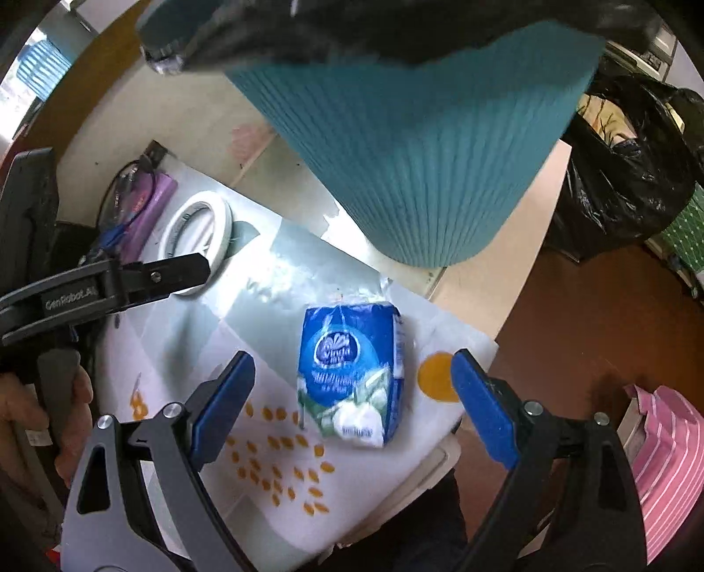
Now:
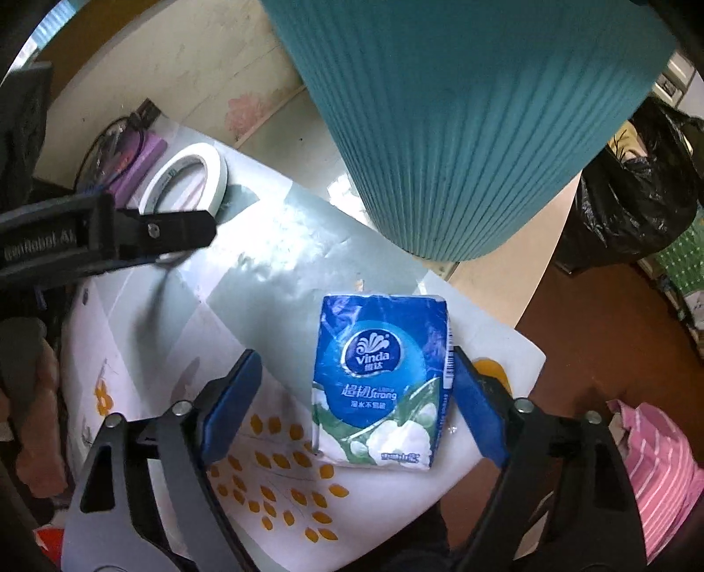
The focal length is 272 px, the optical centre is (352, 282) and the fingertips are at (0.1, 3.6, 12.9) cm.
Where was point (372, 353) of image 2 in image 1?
[336, 349]
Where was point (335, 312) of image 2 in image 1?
[311, 320]
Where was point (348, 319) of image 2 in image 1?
[319, 324]
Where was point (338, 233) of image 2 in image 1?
[321, 258]
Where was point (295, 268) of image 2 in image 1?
[290, 288]
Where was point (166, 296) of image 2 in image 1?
[192, 317]
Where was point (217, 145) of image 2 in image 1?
[220, 190]
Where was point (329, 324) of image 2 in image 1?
[308, 329]
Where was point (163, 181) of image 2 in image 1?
[178, 223]
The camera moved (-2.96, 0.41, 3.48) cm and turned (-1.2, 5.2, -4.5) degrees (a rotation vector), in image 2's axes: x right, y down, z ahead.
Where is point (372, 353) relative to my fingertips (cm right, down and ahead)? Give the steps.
In image 1: (336, 349)
Lens distortion: small
Corrected for the turn = (336, 349) rotated by (1.2, -5.2, 4.5) degrees = (306, 341)
Disparity in x = 306 - 372 = -66 px
Pixels from centre = 306 - 352 = -46 px
Depth = (focal length * move right - pixels from centre * move ahead) / disparity = (272 * (-2.96) - (-46) * 3.48) / (-66) = (-805.12 - (-160.08)) / (-66) = -645.04 / (-66) = 9.8 cm
Right of the camera = (x - centre x) * depth / focal length = (372 - 352) * 9.8 / 272 = 0.7 cm
Down from the camera = (y - centre y) * depth / focal length = (353 - 282) * 9.8 / 272 = 2.6 cm
From the fingertips = (right, down, depth) - fingertips = (0.7, 2.6, 9.8) - (0.1, 3.6, 12.9) = (0.6, -1.0, -3.1) cm
Between the fingers? no
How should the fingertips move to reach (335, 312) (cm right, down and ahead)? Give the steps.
In image 1: (311, 320)
Lens distortion: small
Corrected for the turn = (311, 320) rotated by (1.2, -5.2, 4.5) degrees = (283, 310)
Disparity in x = 283 - 335 = -52 px
Pixels from centre = 283 - 352 = -69 px
Depth = (focal length * move right - pixels from centre * move ahead) / disparity = (272 * (-2.96) - (-69) * 3.48) / (-52) = (-805.12 - (-240.12)) / (-52) = -565 / (-52) = 10.9 cm
Right of the camera = (x - centre x) * depth / focal length = (335 - 352) * 10.9 / 272 = -0.7 cm
Down from the camera = (y - centre y) * depth / focal length = (312 - 282) * 10.9 / 272 = 1.2 cm
From the fingertips = (right, down, depth) - fingertips = (-0.7, 1.2, 10.9) - (0.1, 3.6, 12.9) = (-0.8, -2.4, -2.0) cm
Between the fingers? no
